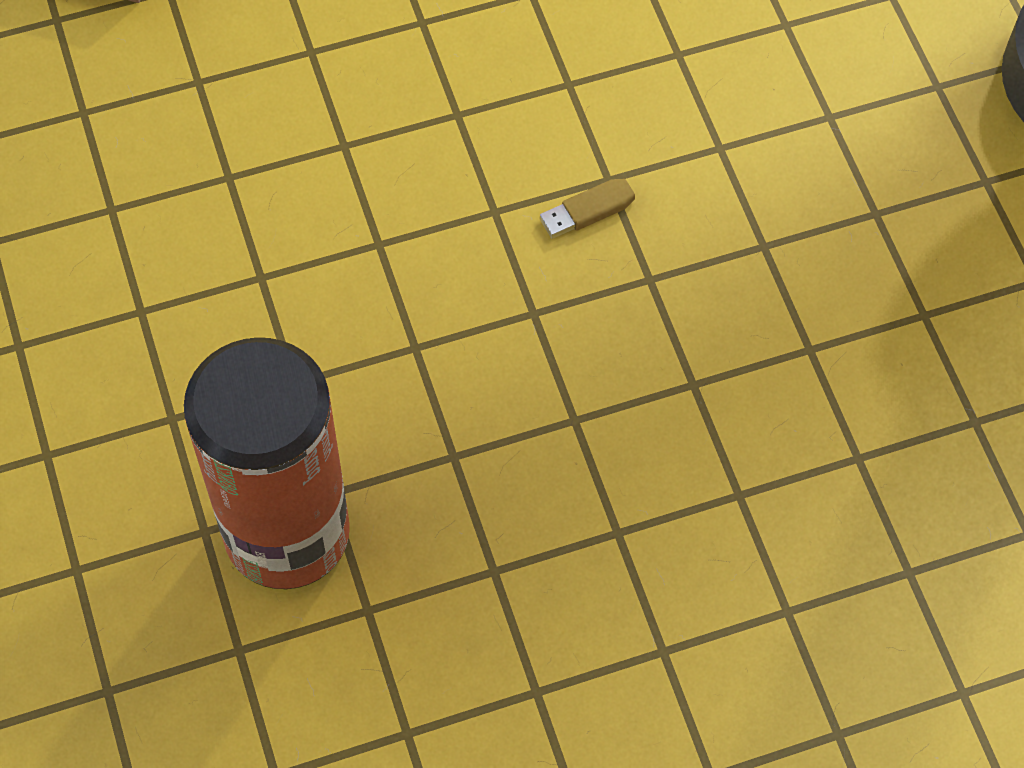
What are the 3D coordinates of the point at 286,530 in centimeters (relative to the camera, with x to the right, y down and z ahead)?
(-8.7, 5.7, 78.2)

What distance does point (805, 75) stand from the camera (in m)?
0.96

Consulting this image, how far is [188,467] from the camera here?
34.15 inches

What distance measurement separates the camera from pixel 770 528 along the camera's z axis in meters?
0.86

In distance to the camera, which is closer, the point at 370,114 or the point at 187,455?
the point at 187,455

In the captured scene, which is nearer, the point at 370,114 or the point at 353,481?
the point at 353,481

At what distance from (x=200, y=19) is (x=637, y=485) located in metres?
0.32

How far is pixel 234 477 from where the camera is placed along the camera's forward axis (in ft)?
2.42

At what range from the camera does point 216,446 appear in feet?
2.38

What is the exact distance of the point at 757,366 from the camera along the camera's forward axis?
892 millimetres

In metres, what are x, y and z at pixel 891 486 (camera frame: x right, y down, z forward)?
(0.163, 0.044, 0.868)

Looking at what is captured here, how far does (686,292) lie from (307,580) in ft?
0.71

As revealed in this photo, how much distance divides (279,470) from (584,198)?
0.25 meters

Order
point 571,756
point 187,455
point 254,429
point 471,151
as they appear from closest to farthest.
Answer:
point 254,429 → point 571,756 → point 187,455 → point 471,151

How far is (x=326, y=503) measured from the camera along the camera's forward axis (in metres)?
0.79

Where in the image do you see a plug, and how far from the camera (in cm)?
(588,207), 91.7 cm

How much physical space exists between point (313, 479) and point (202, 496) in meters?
0.12

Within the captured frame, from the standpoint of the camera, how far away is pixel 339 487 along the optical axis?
2.616ft
